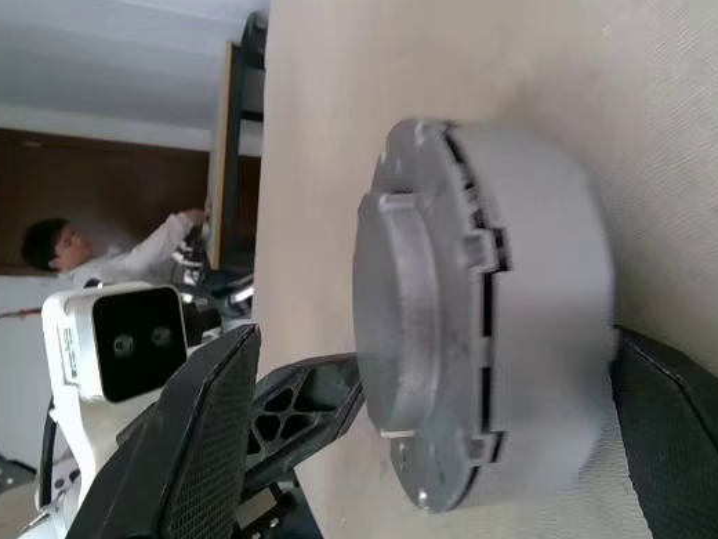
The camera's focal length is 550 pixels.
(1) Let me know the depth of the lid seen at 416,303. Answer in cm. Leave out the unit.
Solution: 9.6
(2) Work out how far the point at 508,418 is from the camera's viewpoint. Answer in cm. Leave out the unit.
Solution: 8.7
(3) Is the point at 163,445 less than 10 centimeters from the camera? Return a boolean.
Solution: True
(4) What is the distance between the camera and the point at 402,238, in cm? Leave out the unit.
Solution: 9.8
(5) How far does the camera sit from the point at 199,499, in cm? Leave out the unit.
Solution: 6.9
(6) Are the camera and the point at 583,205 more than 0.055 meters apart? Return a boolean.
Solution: True
